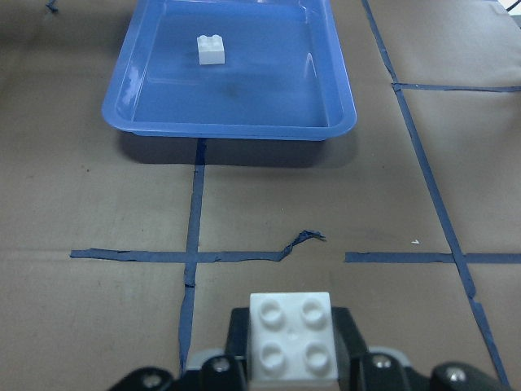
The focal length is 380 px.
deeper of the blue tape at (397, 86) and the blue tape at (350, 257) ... The blue tape at (397, 86)
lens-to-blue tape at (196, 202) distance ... 36.2 centimetres
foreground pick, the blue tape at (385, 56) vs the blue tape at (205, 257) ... The blue tape at (205, 257)
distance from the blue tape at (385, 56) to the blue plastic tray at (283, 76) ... 15.3 centimetres
